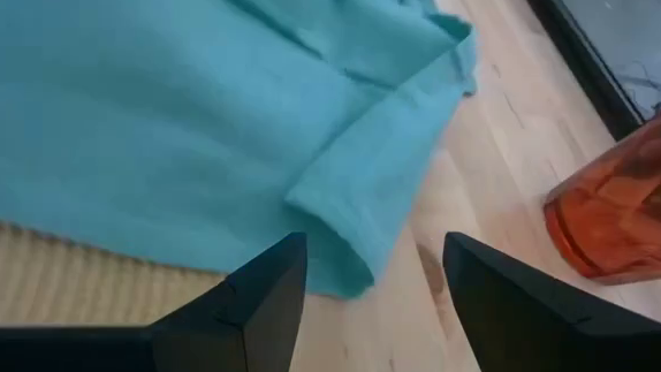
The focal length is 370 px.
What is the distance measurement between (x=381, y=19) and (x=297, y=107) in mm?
87

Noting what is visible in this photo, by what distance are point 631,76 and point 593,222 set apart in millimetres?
3070

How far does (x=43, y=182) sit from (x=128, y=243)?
37 mm

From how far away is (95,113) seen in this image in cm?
15.2

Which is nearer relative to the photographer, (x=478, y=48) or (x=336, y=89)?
(x=336, y=89)

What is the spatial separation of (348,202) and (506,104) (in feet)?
0.582

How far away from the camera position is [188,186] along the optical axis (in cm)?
15.3

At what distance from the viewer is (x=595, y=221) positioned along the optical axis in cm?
19.6

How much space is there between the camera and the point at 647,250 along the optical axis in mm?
178

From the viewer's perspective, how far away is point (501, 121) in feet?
0.846

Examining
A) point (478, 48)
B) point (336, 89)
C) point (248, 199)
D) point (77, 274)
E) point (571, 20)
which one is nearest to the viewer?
point (77, 274)

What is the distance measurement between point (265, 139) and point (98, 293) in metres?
0.088

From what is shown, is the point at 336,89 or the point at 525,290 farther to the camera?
the point at 336,89

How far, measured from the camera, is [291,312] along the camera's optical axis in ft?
0.282

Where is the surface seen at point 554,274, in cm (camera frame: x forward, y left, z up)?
(20.5, -12.6, -5.0)

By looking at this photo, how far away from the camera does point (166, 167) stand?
15.2cm

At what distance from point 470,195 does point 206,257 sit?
14.6 cm

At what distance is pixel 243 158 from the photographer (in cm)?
16.6

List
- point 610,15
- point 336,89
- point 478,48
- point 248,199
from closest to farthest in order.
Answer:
point 248,199, point 336,89, point 478,48, point 610,15

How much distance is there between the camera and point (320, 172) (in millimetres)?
168

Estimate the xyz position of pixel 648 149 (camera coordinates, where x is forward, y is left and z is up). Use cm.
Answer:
(17.4, -15.4, 1.8)

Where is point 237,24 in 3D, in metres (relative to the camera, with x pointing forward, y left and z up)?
(0.203, 0.051, 0.088)
